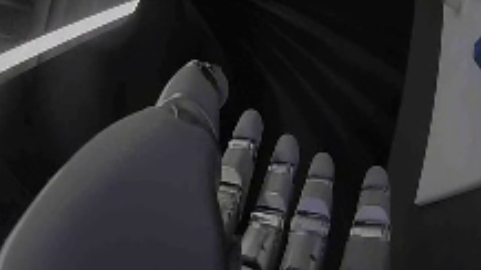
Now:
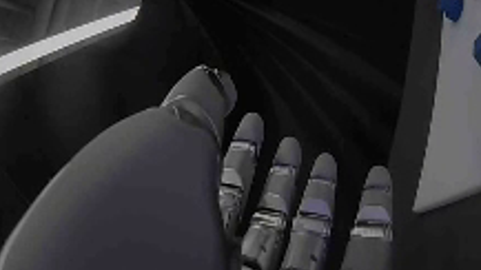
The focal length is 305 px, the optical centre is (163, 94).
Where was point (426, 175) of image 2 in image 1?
[427, 173]
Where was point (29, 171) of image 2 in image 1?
[33, 169]
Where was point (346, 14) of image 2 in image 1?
[346, 4]
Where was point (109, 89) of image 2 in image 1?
[110, 84]
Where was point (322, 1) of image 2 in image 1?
out of view
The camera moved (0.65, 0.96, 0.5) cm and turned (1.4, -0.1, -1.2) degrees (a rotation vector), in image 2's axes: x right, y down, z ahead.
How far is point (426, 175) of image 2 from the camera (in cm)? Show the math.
In image 1: (427, 173)
Lens distortion: too large to triangulate
Depth by eye ≈ 16.7 cm
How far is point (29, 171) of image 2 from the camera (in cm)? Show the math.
In image 1: (33, 169)
Lens distortion: too large to triangulate
Depth by eye ≈ 84.0 cm
